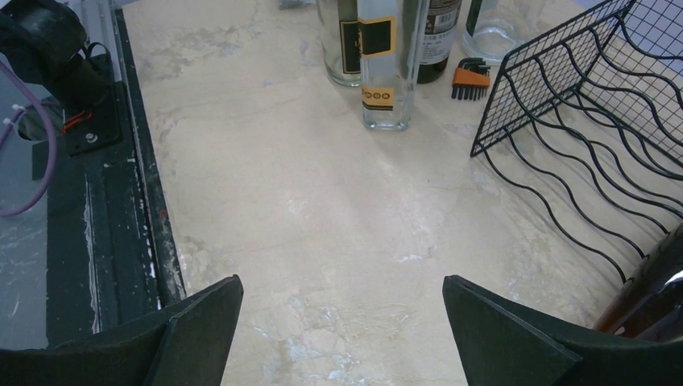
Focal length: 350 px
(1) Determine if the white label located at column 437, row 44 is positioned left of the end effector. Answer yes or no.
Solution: No
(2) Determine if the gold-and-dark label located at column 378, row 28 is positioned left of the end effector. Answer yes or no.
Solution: No
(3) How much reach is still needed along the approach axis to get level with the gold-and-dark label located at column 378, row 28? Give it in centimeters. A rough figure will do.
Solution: 27 centimeters
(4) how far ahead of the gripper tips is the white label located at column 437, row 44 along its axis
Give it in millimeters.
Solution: 375 millimeters
